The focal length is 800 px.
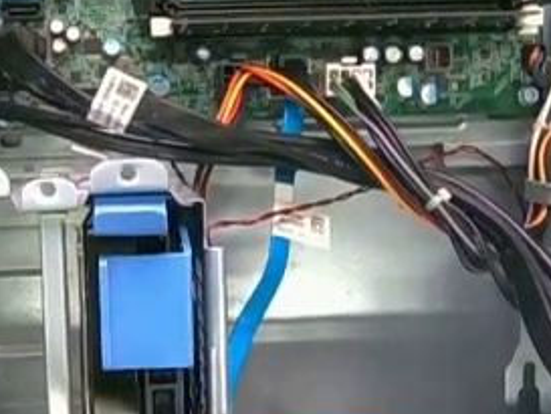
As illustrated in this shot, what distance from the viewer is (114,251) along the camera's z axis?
180mm

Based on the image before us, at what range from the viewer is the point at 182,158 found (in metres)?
0.263

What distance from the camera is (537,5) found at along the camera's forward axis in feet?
1.049

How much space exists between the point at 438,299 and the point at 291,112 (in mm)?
123

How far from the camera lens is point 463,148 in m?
0.342

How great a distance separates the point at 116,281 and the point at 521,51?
0.737 feet

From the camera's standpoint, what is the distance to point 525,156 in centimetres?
35.0

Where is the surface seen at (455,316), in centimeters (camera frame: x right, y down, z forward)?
(7.7, 4.8, 36.4)

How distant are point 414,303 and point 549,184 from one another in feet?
0.258

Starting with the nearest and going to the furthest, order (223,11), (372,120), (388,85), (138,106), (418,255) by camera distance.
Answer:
(138,106) < (372,120) < (223,11) < (388,85) < (418,255)

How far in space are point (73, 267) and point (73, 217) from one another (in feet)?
0.039

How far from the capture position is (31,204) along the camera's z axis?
0.173m

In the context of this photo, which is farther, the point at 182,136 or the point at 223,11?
the point at 223,11

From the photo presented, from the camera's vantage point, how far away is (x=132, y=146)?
257 mm

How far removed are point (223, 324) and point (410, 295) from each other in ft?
0.588

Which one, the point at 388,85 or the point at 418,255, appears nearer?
the point at 388,85

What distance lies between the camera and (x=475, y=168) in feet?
1.142

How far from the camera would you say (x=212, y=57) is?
1.032 feet

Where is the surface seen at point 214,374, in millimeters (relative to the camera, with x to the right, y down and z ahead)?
(-15, 41, 195)

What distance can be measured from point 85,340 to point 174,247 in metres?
0.031

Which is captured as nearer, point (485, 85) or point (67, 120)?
point (67, 120)

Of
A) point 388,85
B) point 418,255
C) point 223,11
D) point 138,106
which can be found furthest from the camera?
point 418,255

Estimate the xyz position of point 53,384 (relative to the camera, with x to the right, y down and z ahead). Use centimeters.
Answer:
(-5.1, 4.1, 18.0)
